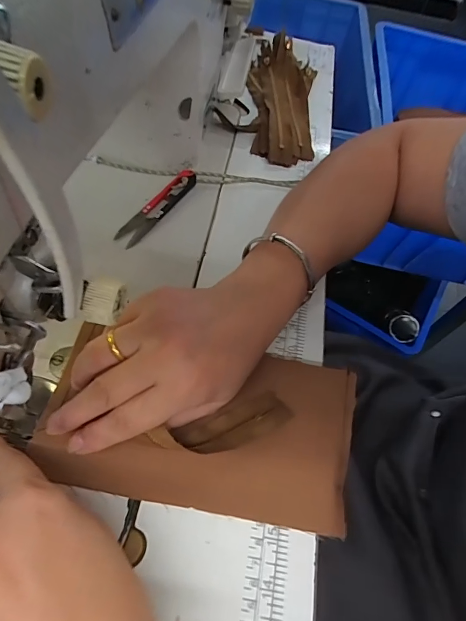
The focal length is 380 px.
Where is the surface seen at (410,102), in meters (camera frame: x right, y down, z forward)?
(0.414, -0.486, 0.892)

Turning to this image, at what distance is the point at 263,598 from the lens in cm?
21.6

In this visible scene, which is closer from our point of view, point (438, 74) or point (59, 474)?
point (59, 474)

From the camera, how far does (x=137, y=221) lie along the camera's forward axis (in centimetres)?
34.3

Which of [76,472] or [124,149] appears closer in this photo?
[76,472]

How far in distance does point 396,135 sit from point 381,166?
29 millimetres

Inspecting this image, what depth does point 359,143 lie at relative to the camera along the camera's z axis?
13.24 inches

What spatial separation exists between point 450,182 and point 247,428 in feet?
0.783

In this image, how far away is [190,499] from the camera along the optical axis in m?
0.237

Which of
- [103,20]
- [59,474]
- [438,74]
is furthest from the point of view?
[438,74]

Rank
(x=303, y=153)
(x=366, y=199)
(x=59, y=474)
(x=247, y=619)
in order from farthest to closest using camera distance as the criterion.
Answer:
(x=303, y=153)
(x=366, y=199)
(x=59, y=474)
(x=247, y=619)

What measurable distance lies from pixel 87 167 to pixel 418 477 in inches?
17.18

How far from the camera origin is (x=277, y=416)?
26.6 centimetres

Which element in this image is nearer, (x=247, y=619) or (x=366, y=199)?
(x=247, y=619)

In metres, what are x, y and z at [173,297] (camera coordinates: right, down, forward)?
(-0.037, -0.008, 0.239)

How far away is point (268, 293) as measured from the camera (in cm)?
26.2

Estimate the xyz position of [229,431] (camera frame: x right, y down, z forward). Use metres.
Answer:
(-0.002, 0.082, 0.260)

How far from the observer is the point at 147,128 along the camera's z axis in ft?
1.122

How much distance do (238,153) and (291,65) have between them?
0.164 m

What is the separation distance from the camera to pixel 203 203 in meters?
0.373

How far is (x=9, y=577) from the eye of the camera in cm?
15.7

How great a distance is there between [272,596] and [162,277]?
239 mm

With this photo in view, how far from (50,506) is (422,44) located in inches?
39.02
